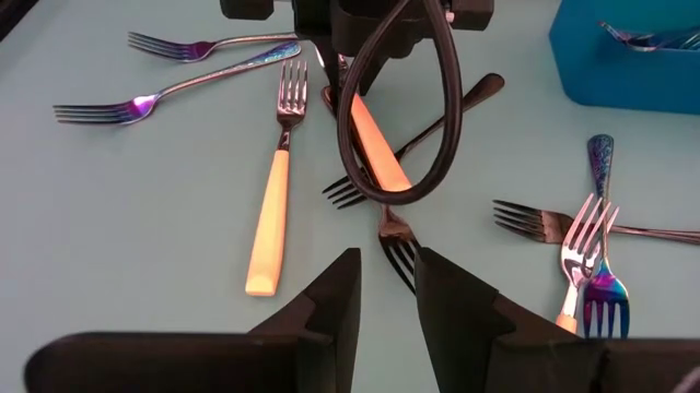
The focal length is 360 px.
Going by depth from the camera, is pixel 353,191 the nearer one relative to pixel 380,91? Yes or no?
yes
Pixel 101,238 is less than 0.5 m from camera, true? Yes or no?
yes
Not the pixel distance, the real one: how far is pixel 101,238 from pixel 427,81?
around 0.289 m
